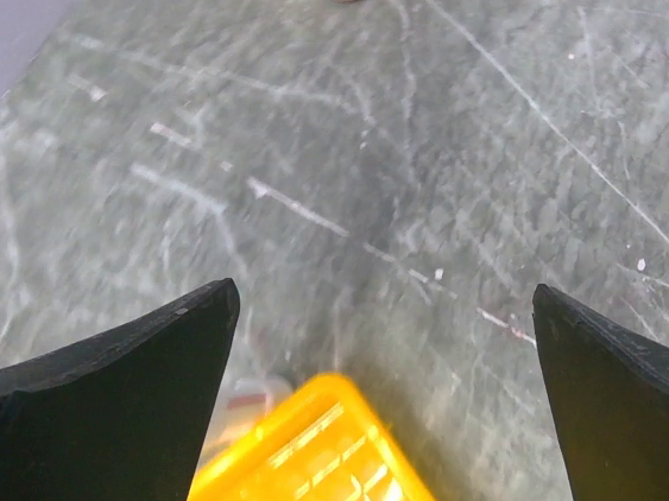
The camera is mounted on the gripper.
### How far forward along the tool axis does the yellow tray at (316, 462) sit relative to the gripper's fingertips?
0.021 metres

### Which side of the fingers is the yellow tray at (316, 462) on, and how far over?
Left 0.056 metres

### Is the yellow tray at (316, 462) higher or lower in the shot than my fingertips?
Lower

